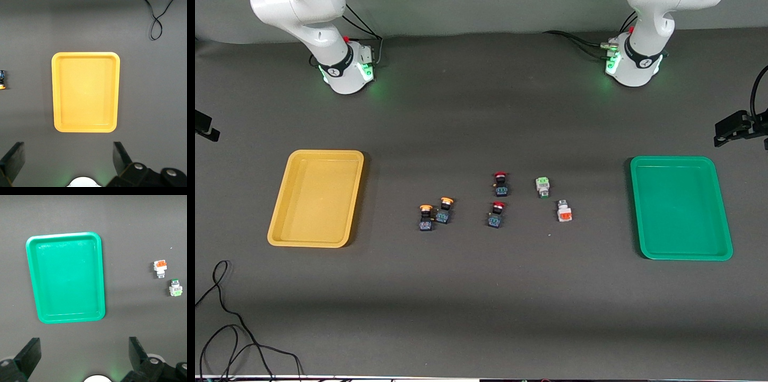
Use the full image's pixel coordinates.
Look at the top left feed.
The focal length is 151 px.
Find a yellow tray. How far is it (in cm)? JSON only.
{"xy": [85, 91], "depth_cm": 63.6}
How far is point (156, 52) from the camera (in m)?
0.59
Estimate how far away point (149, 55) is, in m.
0.59
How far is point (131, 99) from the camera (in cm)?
63.6
